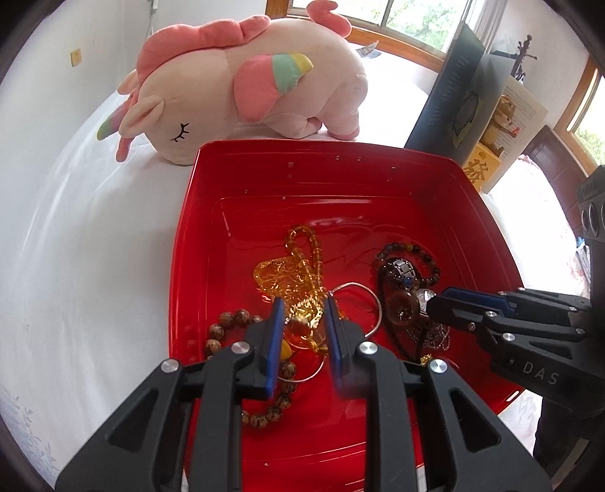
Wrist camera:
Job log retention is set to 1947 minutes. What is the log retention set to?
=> The log retention is set to 1947 minutes.
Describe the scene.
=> A gripper reaches over a red tray holding beaded bracelets, a gold-coloured tangle and other jewellery. The tray sits on a white cloth surface with a plush unicorn behind it. Upright books or boards and windows are visible in the background.
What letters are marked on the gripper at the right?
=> The letters "DAS" are marked on it.
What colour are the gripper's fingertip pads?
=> The fingertip pads are dark blue.
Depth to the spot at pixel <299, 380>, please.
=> 5.6 inches.
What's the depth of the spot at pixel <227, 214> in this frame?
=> 8.0 inches.
